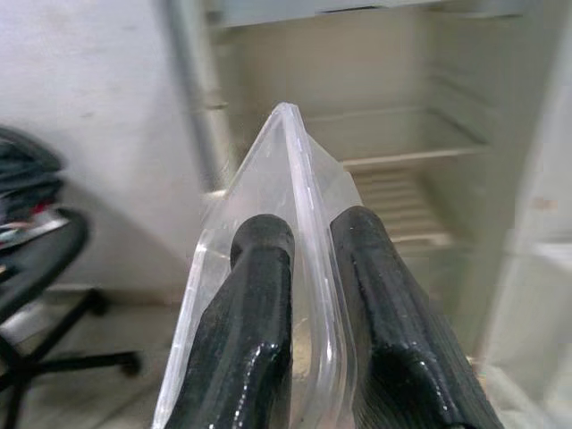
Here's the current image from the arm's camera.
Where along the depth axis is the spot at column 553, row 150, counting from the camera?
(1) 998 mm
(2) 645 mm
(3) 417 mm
3

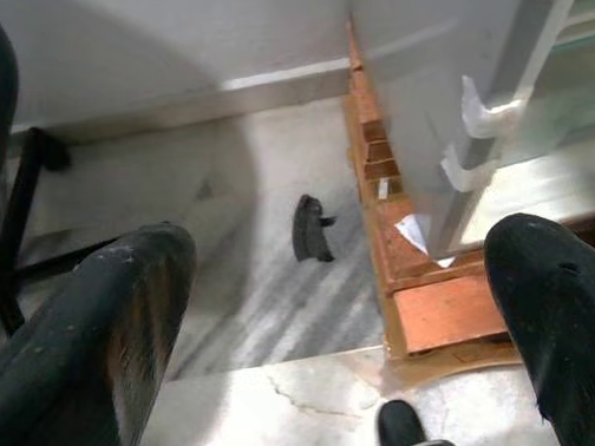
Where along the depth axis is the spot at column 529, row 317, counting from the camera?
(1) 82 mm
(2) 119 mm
1

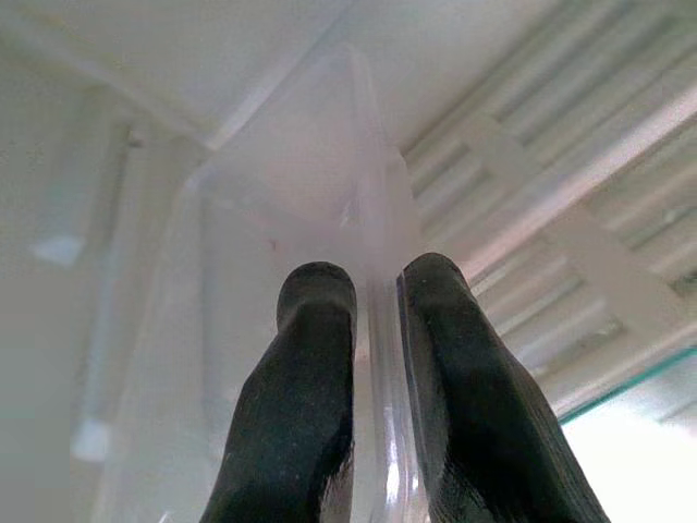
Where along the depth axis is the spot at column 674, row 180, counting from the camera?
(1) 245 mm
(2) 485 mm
1

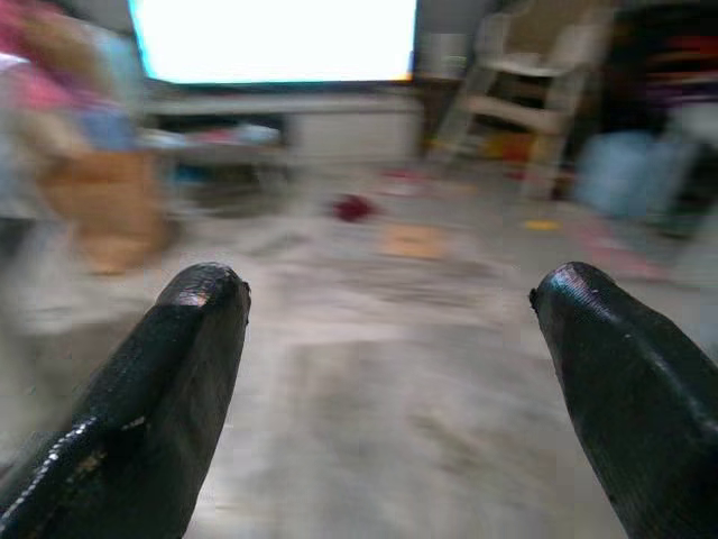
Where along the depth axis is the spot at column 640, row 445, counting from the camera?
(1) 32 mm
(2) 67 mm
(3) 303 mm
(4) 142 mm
2

